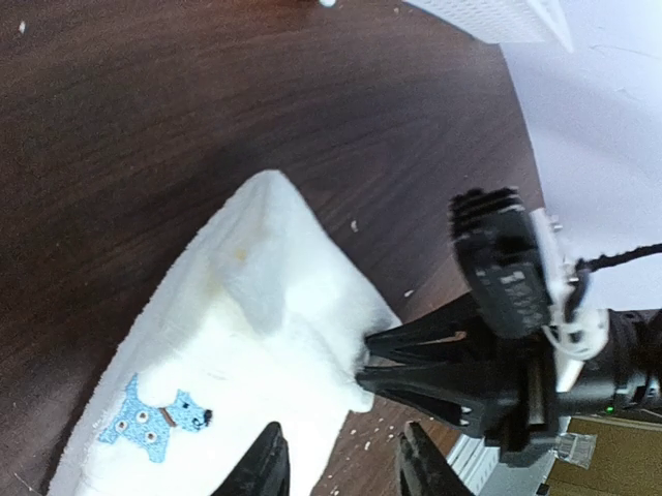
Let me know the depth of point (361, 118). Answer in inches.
roughly 8.3 inches

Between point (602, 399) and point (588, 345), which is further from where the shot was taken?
point (602, 399)

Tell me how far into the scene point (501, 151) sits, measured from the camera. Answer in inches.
roughly 14.2 inches

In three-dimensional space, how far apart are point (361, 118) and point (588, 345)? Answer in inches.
roughly 7.1 inches

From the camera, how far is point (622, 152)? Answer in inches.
roughly 15.4 inches

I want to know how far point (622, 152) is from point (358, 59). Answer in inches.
roughly 17.8 inches

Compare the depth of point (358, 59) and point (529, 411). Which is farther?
point (358, 59)

